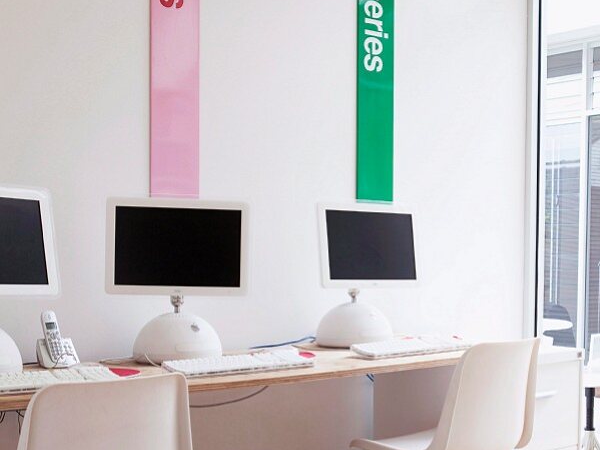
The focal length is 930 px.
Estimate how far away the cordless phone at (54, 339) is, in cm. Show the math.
Edges: (44, 310), (62, 369)
Real span across the line of sight ≈ 18.0 cm
Span in the image = sqrt((62 - 44)^2 + (369 - 310)^2) = 62 px
Depth = focal length * real span / span in the image = 930 * 18.0 / 62 = 270.0 cm
